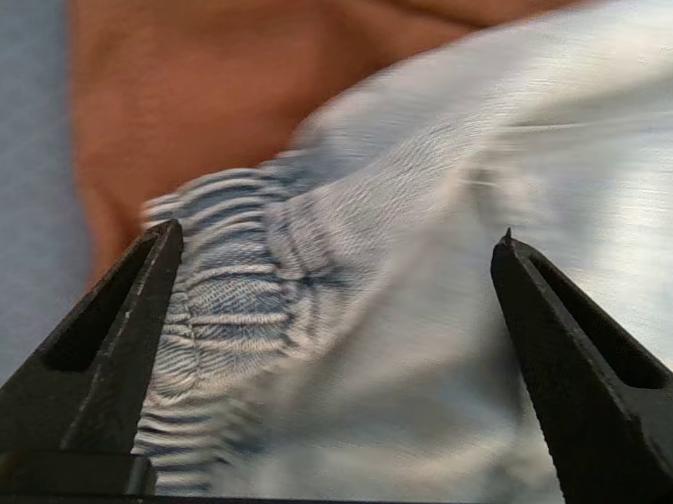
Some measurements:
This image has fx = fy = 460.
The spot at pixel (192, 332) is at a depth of 13 cm.
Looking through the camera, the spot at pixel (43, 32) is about 13 cm away.
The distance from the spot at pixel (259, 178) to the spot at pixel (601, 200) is 10 cm.
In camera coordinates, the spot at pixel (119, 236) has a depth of 13 cm.
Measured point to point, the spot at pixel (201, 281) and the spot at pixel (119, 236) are 3 cm apart.
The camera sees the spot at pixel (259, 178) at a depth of 13 cm.
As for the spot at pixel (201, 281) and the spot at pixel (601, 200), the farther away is the spot at pixel (601, 200).
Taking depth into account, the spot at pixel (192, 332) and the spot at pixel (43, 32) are 10 cm apart.
